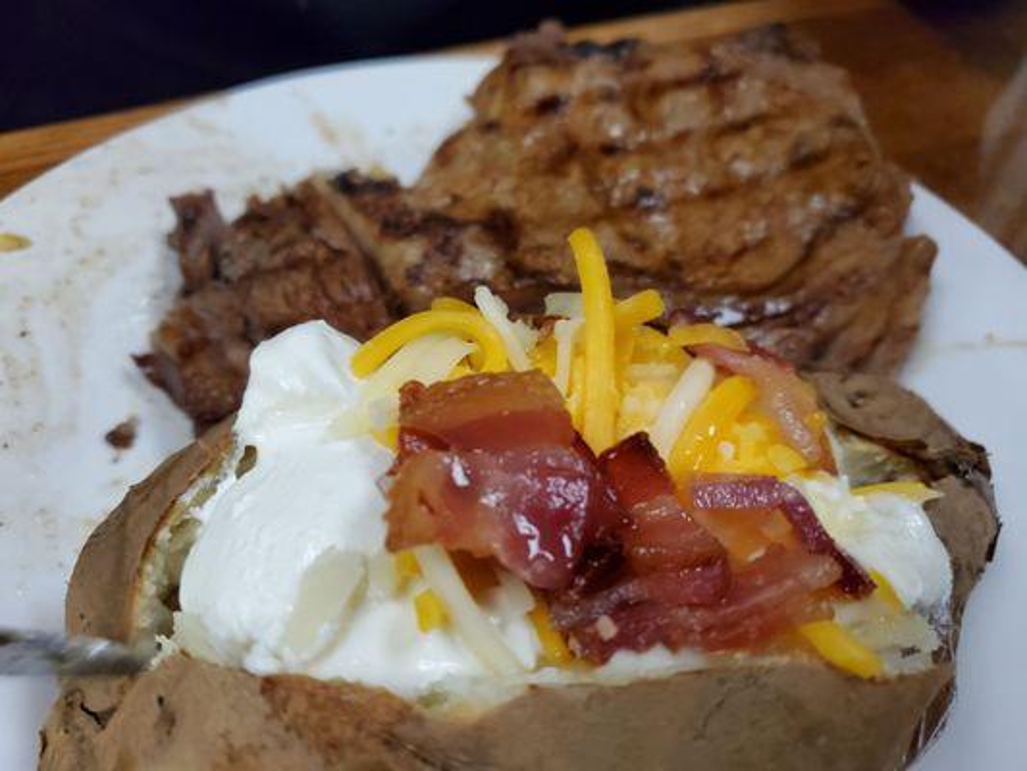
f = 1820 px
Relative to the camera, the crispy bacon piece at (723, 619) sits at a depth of 26.0 centimeters.
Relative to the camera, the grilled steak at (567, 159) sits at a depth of 38.5 centimeters.
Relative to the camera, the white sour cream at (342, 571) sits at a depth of 26.2 centimeters.
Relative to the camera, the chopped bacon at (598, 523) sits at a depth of 25.9 centimeters.
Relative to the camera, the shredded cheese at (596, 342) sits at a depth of 28.1 centimeters.
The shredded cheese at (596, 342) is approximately 0.4 centimeters in width.
